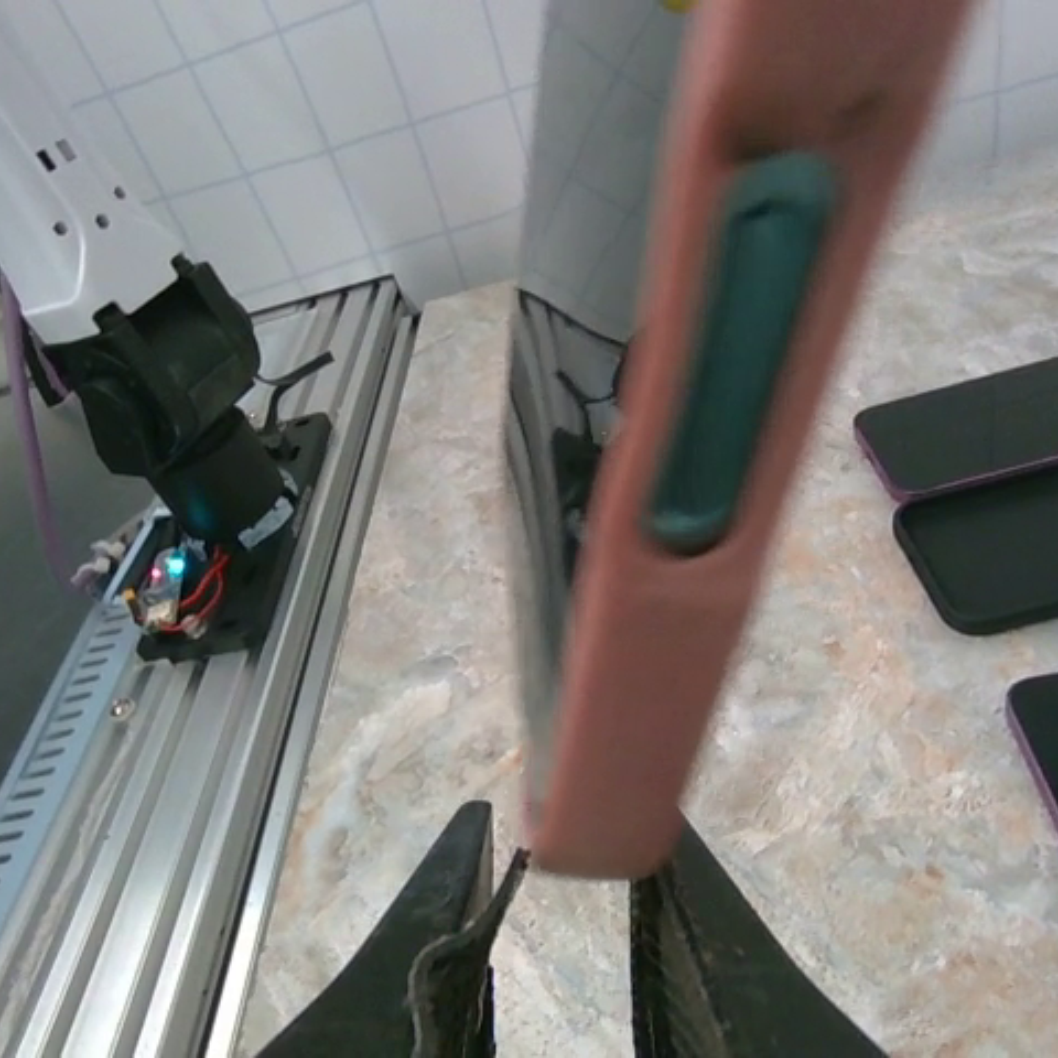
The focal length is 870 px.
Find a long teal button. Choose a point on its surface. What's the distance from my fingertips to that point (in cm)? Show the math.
Where the fingertips would meet: at (567, 845), depth ≈ 9.5 cm
Long teal button: at (783, 197), depth ≈ 4.0 cm
Ahead = object depth − fingertip depth = 4.0 − 9.5 = -5.5 cm
Right of the fingertips ≈ 0.9 cm
Down from the fingertips ≈ -5.0 cm
Straight-line distance = √(ahead² + right² + down²) = √((-5.5)² + 0.9² + (-5.0)²) = 7.5 cm
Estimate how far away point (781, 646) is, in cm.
34.0
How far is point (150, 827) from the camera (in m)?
0.359
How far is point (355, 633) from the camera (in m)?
0.413
